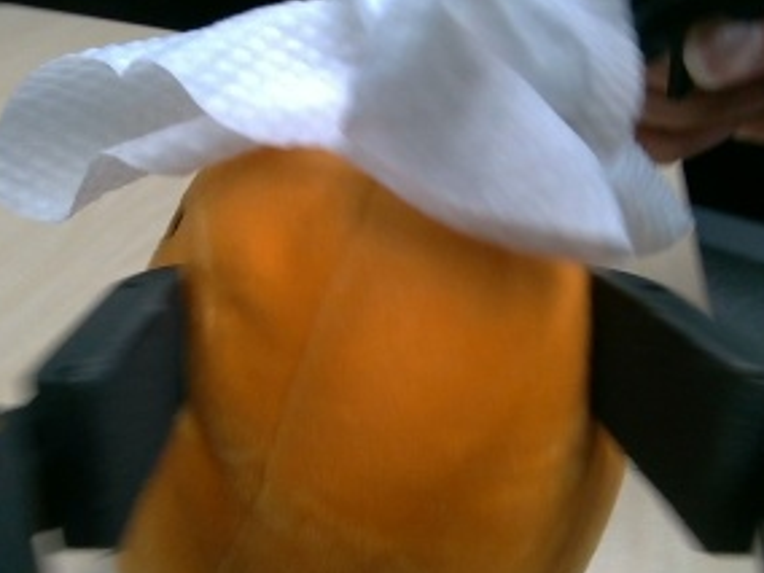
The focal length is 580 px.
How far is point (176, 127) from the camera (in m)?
0.091
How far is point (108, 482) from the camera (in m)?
0.063
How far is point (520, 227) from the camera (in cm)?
8.0
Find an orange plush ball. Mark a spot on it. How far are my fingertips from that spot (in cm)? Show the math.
Where the fingertips would meet: pixel (383, 297), depth ≈ 11.2 cm
Orange plush ball: pixel (391, 455), depth ≈ 7.7 cm
Forward = object depth − fingertip depth = 7.7 − 11.2 = -3.5 cm
Right of the fingertips ≈ -0.2 cm
Down from the fingertips ≈ 1.9 cm
Straight-line distance = √(forward² + right² + down²) = √((-3.5)² + (-0.2)² + 1.9²) = 4.0 cm
